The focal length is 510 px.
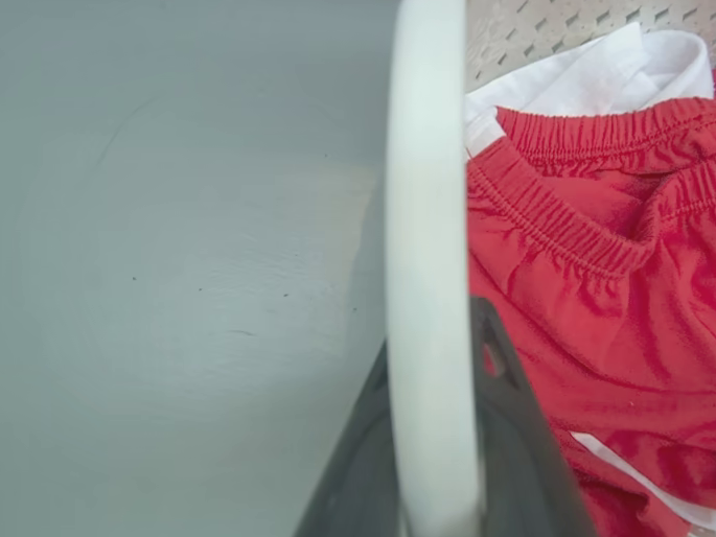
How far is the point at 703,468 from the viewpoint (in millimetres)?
179

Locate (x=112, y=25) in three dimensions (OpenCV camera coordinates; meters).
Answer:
(-0.106, -0.106, 0.244)

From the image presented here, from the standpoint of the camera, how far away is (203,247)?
0.239 m

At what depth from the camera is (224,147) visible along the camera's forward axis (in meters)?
0.243

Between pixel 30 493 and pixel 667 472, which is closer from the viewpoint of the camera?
pixel 667 472

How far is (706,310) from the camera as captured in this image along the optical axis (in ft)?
0.551

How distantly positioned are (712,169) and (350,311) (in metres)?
0.159

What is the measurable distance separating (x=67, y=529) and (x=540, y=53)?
27.8cm

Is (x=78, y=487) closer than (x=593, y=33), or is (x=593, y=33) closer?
(x=593, y=33)

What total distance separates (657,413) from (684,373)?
22mm

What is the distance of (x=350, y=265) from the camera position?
0.785ft

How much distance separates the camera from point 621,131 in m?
0.186

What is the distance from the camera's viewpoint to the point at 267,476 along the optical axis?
0.232 meters

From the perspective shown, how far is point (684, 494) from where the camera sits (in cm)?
17.5

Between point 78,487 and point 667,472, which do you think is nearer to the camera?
point 667,472

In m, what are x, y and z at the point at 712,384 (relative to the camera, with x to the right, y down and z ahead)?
(0.136, 0.045, 0.174)

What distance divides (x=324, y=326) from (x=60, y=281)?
0.368 feet

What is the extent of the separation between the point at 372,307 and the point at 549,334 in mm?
87

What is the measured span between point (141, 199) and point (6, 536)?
0.154 m

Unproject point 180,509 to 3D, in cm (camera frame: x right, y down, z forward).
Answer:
(-7.7, 10.6, 23.1)

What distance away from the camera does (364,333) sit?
23.6cm
